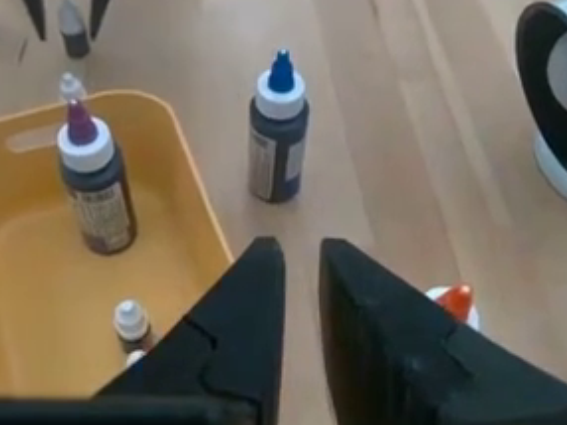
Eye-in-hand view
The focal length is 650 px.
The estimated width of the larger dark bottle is 3.4 cm.
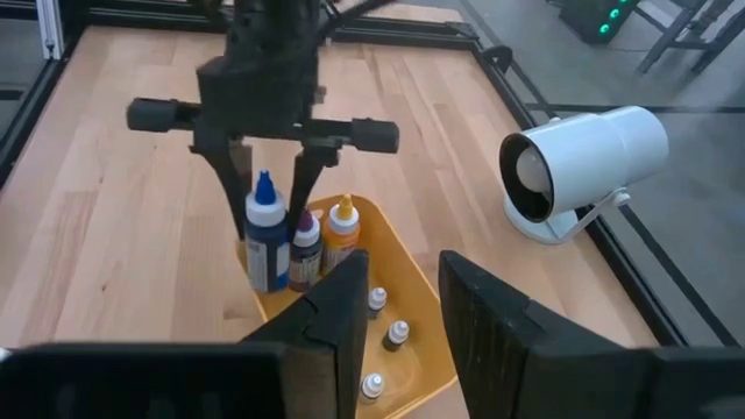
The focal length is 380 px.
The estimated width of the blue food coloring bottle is 2.9 cm.
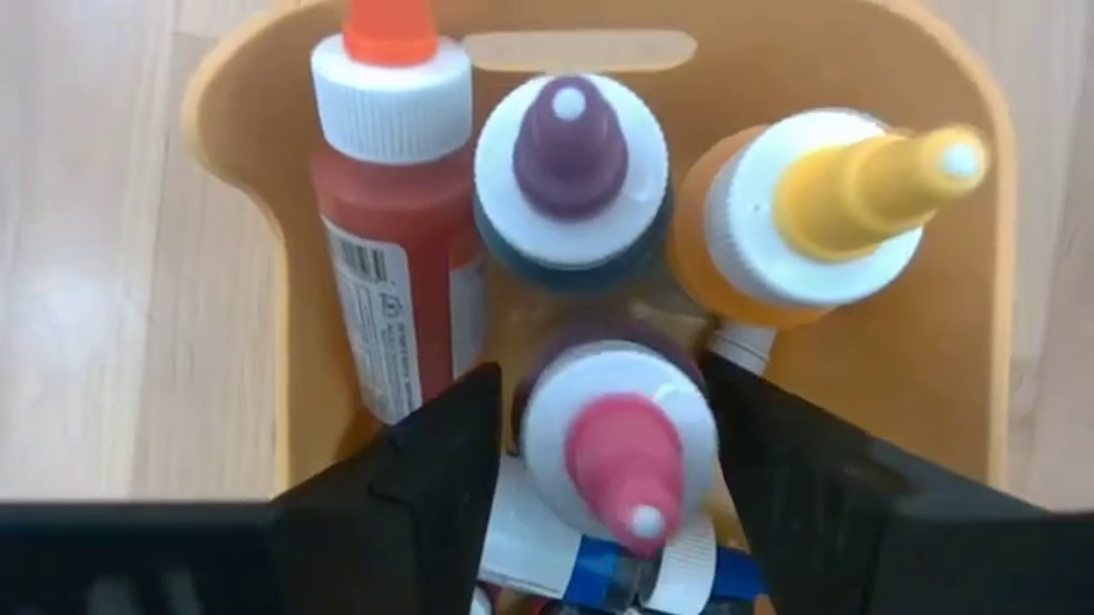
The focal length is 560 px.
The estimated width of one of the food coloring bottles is 2.8 cm.
